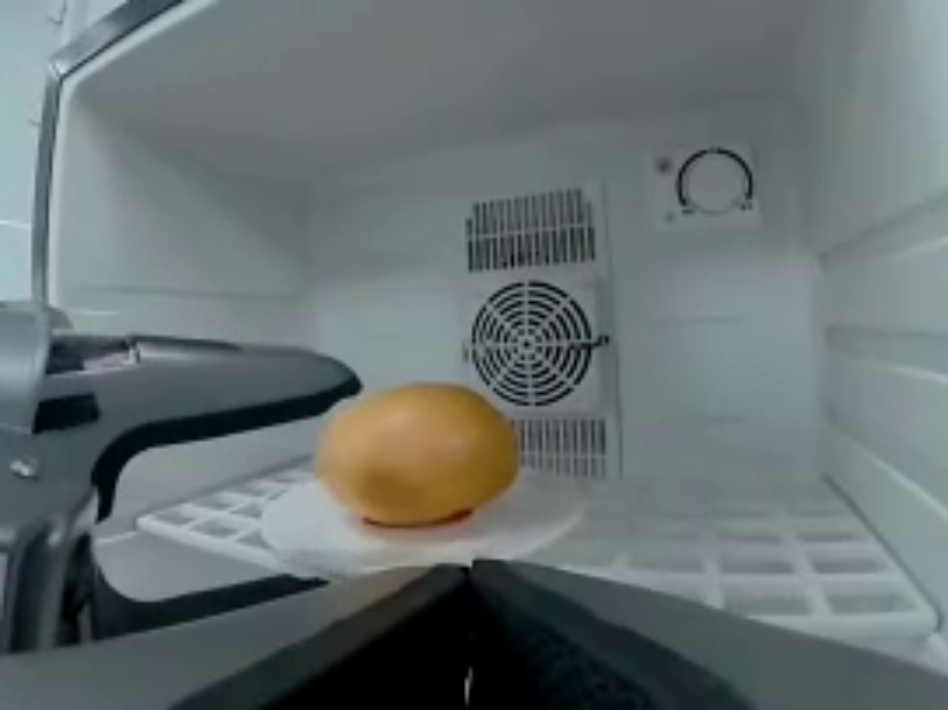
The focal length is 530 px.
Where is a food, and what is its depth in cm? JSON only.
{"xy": [407, 456], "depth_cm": 21.4}
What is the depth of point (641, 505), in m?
0.263
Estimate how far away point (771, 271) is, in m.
0.288
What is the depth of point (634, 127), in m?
0.314
